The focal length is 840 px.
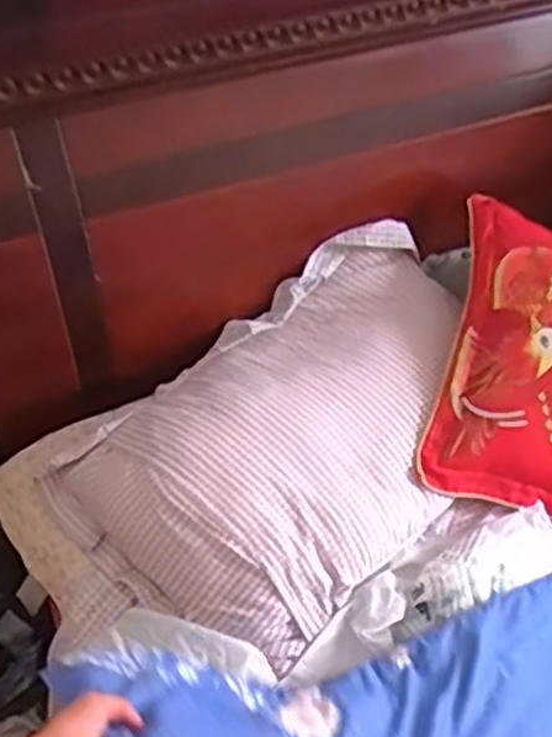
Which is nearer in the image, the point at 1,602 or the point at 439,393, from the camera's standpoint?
the point at 439,393

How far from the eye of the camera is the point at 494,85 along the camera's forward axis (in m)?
1.302

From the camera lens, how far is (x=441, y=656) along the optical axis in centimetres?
95.8

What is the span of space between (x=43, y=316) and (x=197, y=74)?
0.377 meters

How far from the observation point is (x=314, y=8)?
1105mm

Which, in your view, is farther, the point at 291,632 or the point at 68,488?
the point at 68,488

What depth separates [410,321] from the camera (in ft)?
4.044

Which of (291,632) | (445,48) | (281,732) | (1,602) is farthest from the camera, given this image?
(1,602)

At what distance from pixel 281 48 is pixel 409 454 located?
21.45 inches

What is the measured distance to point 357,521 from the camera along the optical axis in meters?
1.045

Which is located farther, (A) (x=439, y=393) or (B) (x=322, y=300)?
(B) (x=322, y=300)

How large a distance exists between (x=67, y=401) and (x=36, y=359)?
0.090 m

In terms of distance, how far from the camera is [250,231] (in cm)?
122.9

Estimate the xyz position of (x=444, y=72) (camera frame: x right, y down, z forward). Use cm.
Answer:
(24.1, -42.2, 125.4)

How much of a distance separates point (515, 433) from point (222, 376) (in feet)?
1.329

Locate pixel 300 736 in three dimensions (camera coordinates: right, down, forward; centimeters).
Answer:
(2.4, 37.4, 82.7)

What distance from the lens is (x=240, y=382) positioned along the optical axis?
115.6 cm

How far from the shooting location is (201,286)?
1237 mm

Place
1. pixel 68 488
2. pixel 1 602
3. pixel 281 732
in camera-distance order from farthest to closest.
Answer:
pixel 1 602, pixel 68 488, pixel 281 732

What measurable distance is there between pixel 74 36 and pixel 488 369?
2.147ft

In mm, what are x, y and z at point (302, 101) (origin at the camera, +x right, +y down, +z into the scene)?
(36, -357, 1176)

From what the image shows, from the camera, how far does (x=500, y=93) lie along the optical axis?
131.6 cm

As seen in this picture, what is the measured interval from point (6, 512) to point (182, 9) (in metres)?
0.684
